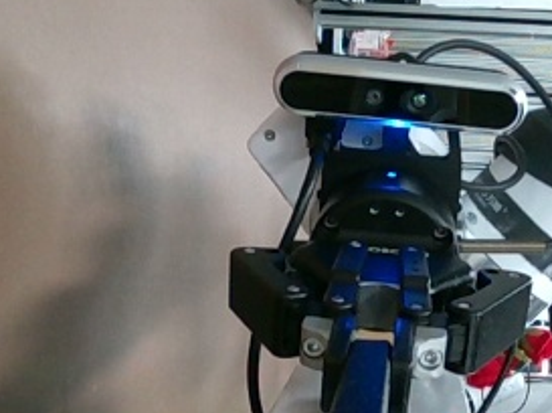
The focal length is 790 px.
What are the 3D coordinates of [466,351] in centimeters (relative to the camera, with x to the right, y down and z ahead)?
(7.1, 5.4, 28.6)

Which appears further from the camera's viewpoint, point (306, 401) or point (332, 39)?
point (332, 39)

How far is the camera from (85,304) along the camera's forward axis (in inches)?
16.70

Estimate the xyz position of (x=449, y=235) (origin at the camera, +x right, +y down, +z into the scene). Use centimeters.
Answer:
(7.4, 1.2, 32.5)

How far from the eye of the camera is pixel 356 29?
1.425 m

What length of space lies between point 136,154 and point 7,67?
0.535ft

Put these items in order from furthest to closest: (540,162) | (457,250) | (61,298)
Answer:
(540,162) > (61,298) > (457,250)

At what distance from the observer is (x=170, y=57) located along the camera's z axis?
568 mm

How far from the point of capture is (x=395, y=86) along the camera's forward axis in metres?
0.331

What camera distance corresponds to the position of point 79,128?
1.363 ft

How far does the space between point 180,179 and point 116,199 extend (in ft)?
0.443

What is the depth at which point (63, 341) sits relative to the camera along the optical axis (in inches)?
15.71

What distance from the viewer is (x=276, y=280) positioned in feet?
1.007

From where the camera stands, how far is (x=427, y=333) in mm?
269

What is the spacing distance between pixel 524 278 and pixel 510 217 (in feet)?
0.624

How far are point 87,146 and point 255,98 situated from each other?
1.546 ft

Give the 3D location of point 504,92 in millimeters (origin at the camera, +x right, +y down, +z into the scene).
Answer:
(97, -48, 326)

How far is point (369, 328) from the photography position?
0.900 ft

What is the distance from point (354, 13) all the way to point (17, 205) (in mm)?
1136

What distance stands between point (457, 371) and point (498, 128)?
109mm

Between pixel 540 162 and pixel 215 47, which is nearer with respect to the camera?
pixel 540 162

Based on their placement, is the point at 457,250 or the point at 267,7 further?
the point at 267,7

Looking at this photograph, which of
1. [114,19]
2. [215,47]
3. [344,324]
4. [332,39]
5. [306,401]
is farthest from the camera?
[332,39]
